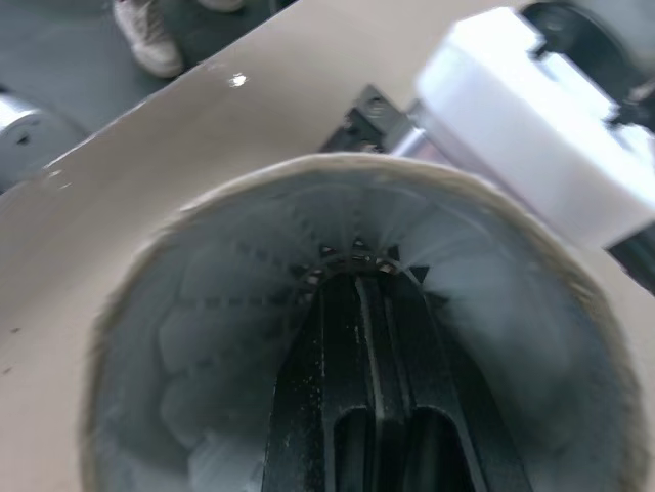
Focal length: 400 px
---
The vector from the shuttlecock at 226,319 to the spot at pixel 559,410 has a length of 0.059 m.
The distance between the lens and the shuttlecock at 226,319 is 0.077 m.
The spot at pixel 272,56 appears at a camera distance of 0.248 m.
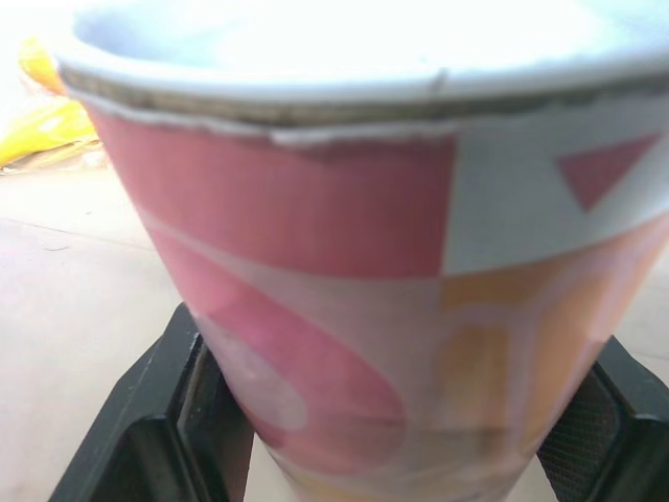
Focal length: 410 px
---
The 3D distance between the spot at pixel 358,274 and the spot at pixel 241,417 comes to 0.039 m.
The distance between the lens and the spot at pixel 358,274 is 0.045 m.
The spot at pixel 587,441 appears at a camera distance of 0.064 m.
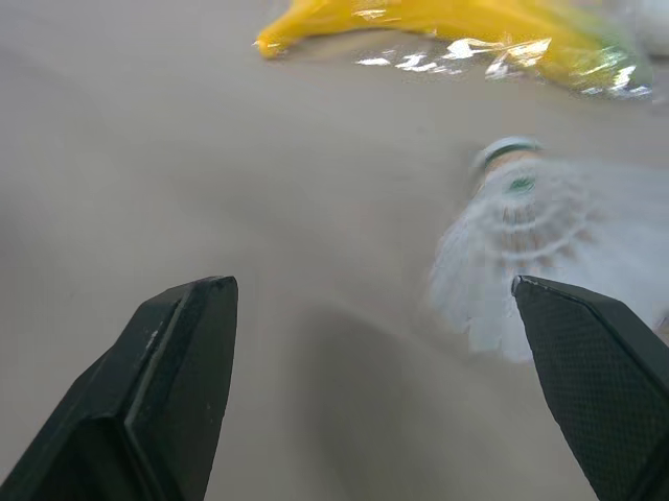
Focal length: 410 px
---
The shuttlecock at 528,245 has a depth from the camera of 0.135 m.
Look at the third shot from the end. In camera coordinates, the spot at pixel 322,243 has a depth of 0.088 m.
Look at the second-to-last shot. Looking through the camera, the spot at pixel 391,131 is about 0.036 m away.
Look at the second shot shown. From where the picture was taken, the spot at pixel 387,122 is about 0.040 m away.
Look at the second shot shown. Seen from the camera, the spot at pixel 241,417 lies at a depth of 0.069 m.
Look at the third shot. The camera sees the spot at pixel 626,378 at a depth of 0.063 m.
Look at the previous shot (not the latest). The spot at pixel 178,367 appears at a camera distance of 0.061 m.
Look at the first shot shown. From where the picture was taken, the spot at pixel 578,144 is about 0.062 m away.
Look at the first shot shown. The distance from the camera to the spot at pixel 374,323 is 0.070 m.
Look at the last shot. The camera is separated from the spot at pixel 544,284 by 0.090 m.
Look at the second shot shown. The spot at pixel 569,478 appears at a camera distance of 0.067 m.
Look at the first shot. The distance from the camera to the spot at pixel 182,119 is 0.216 m.
